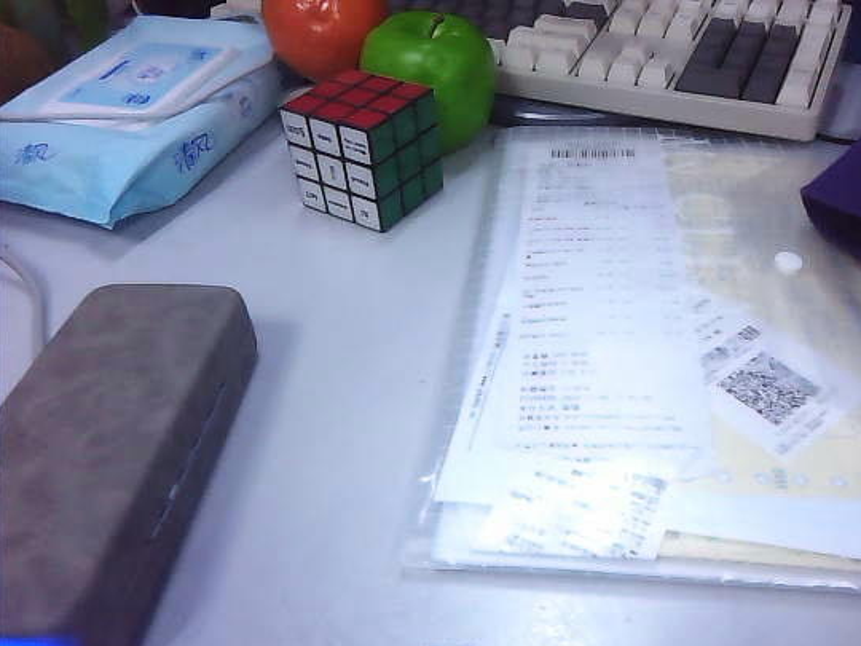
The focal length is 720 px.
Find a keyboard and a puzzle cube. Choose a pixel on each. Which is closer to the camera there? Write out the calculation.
Keyboard: pixel (727, 64), depth ≈ 43.3 cm
Puzzle cube: pixel (364, 134), depth ≈ 35.3 cm
Compare the depths: 35.3 < 43.3
Closer: puzzle cube
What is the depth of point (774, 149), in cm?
42.3
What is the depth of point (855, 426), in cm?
26.5
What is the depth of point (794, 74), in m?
0.416
